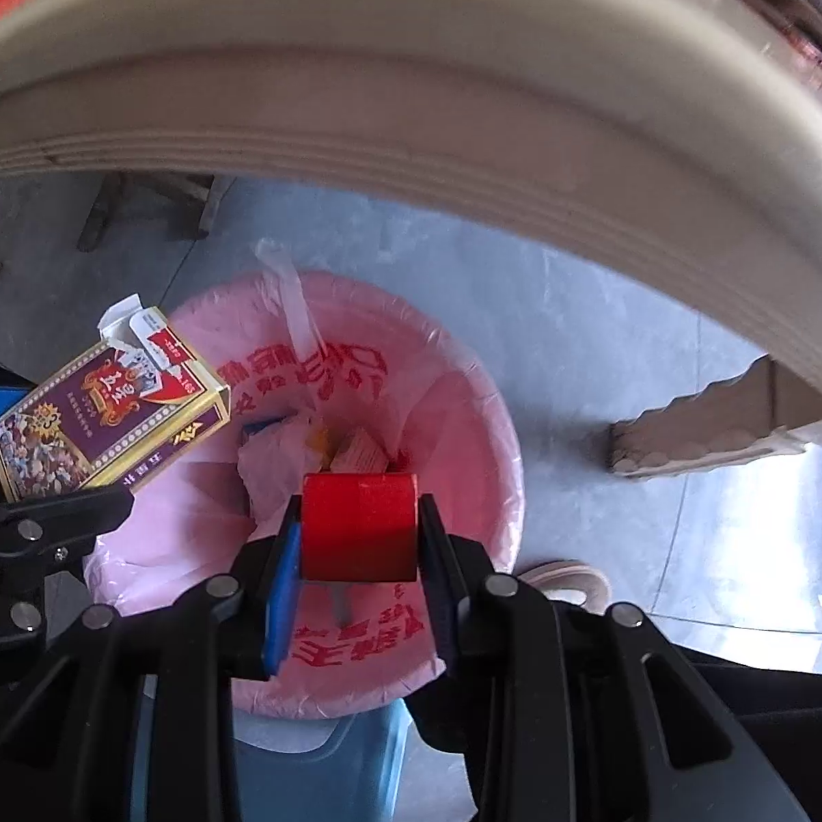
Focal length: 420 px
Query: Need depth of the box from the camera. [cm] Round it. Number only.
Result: 13
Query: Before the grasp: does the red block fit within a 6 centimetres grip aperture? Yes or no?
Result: Yes.
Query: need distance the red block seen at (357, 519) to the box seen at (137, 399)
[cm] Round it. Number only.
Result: 9
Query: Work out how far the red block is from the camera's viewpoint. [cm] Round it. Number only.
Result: 11
